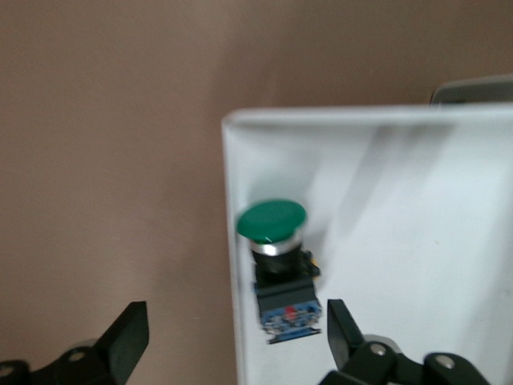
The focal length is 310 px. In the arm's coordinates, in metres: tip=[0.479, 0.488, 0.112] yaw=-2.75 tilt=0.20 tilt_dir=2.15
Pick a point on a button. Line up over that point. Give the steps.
Button: pixel (276, 265)
Where the gripper would land: (239, 232)
Gap right in the image ≈ 0.024 m
Gap up in the image ≈ 0.005 m (measured in the arm's xy plane; from this camera angle, the point appears below the landing spot)
Image right, in the arm's axes = (cos(yaw), sin(yaw)) = (cos(-2.75), sin(-2.75)) = (-0.924, -0.382)
Image up, in the arm's axes = (-sin(yaw), cos(yaw)) = (0.382, -0.924)
Move = gap right × image right + gap up × image up = 0.024 × (-0.924, -0.382) + 0.005 × (0.382, -0.924) = (-0.020, -0.014) m
Target = tip + move = (0.479, 0.488) + (-0.020, -0.014) = (0.459, 0.474) m
Length of the move = √((-0.020)² + (-0.014)²) = 0.024 m
Lined up to begin with (within 0.02 m)? 0.024 ≥ 0.02, so no
